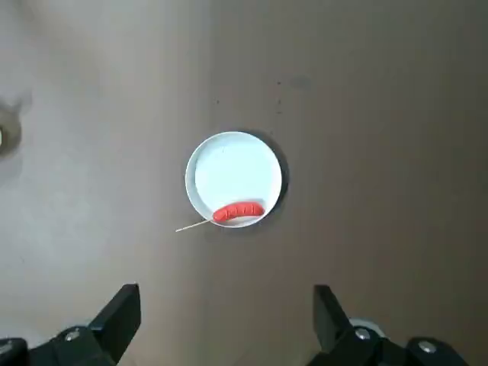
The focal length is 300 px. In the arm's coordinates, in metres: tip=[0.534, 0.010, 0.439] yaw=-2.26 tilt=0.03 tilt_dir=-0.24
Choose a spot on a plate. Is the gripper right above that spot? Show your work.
Plate: pixel (234, 163)
Where the gripper would land: (244, 192)
Offset right in the image: about -0.019 m
Offset up in the image: about 0.057 m
Image right, in the arm's axes = (cos(yaw), sin(yaw)) = (cos(-2.26), sin(-2.26)) = (-0.636, -0.772)
Image up, in the arm's axes = (-sin(yaw), cos(yaw)) = (0.772, -0.636)
Move = offset right * image right + offset up * image up = -0.019 * (-0.636, -0.772) + 0.057 * (0.772, -0.636) = (0.056, -0.022) m
Target = tip + move = (0.534, 0.010) + (0.056, -0.022) = (0.590, -0.012) m
Length of the move = sqrt(0.056^2 + (-0.022)^2) = 0.060 m
Lined up (within 0.02 m)? 0.060 >= 0.02, so no
